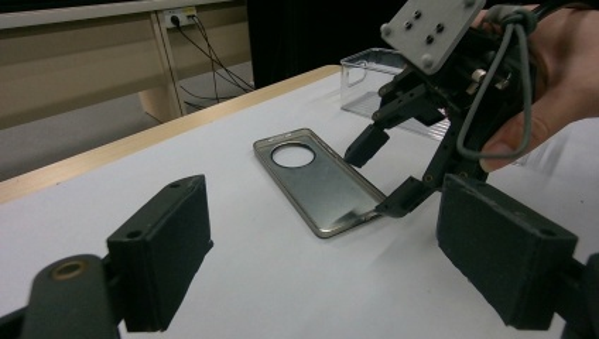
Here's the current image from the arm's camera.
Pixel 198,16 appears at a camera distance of 158.4 cm.
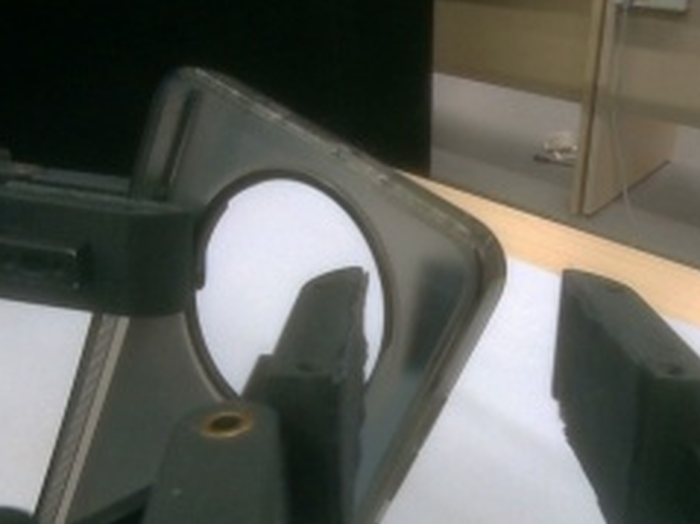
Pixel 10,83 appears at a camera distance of 101.2 cm.
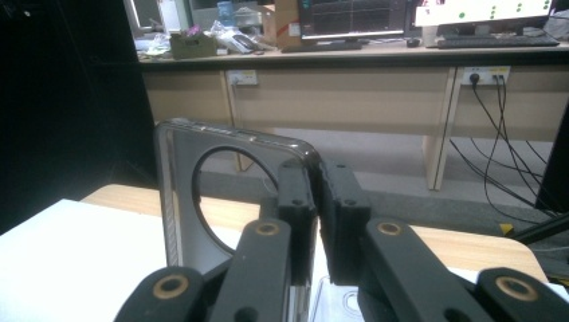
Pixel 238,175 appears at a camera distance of 199.8 cm.
